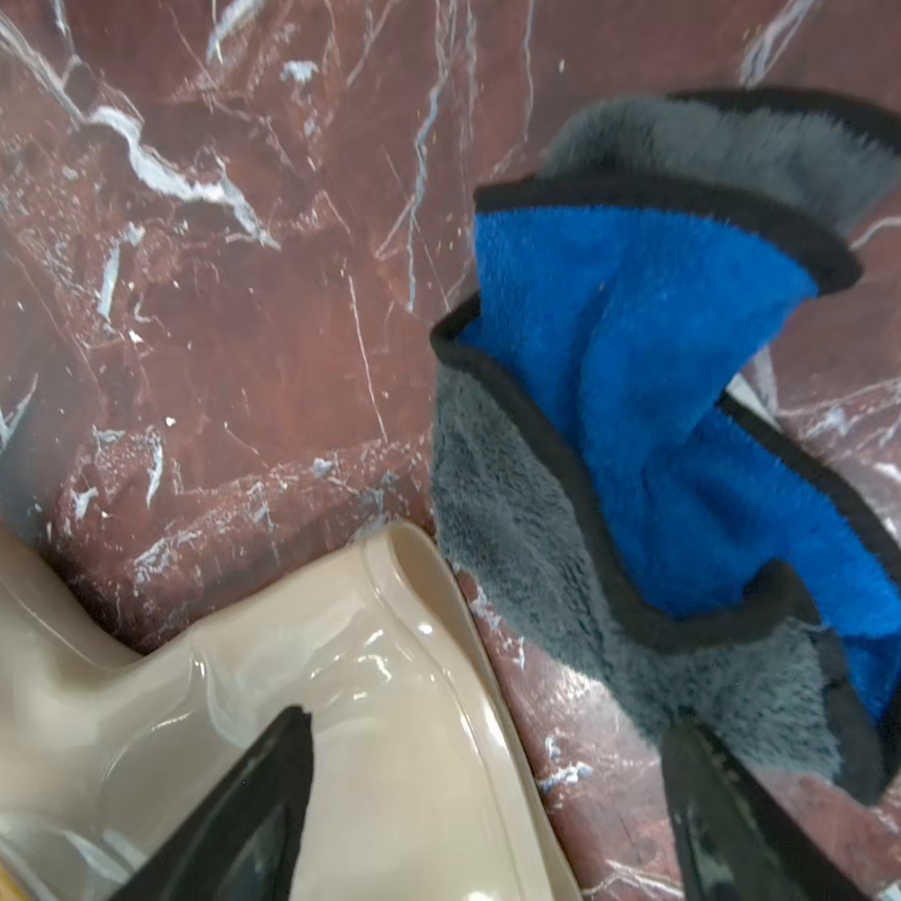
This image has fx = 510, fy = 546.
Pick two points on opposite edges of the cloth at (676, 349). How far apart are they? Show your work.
Actual size ≈ 13.7 cm
Opposite edges: (667, 94), (694, 791)
Size in pixels = √((694 − 667)² + (791 − 94)²) = 698 px
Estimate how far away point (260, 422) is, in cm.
22.2
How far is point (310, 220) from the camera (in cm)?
19.7
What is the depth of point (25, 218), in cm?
25.2
